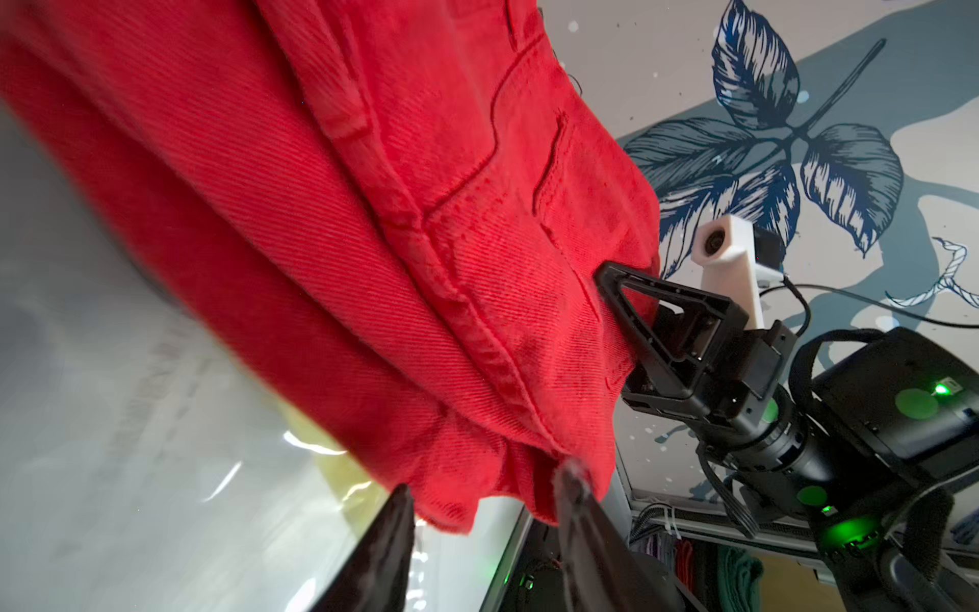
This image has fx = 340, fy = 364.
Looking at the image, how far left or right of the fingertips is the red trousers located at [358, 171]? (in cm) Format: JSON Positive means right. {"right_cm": -3.7}
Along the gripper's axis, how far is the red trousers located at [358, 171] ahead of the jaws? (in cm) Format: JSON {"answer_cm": 4.1}
